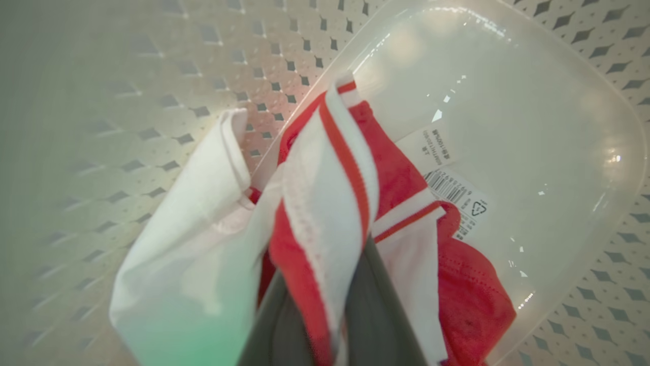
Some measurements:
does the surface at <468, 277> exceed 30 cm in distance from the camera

No

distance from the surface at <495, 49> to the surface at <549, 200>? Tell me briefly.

Close to 10.1 cm.

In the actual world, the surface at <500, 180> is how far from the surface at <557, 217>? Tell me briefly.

4.3 cm or so.

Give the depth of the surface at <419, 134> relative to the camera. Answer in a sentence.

I'd say 16.4 cm.

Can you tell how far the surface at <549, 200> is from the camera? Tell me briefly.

15.7 cm from the camera.

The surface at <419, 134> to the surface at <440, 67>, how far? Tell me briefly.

About 4.3 cm.

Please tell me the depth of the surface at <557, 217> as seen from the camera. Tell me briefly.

15.6 cm or so.

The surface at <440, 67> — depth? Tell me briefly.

About 15.7 cm from the camera.

